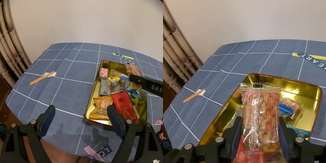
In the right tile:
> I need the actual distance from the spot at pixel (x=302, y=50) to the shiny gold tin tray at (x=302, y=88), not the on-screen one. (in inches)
8.0 inches.
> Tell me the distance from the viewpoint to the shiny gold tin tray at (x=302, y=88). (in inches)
7.5 inches.
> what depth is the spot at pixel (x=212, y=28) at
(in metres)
0.614 metres.
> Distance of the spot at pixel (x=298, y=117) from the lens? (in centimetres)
18.4 centimetres.
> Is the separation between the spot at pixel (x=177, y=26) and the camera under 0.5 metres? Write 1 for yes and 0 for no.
0
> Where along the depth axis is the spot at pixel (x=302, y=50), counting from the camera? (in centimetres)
32.6 centimetres.
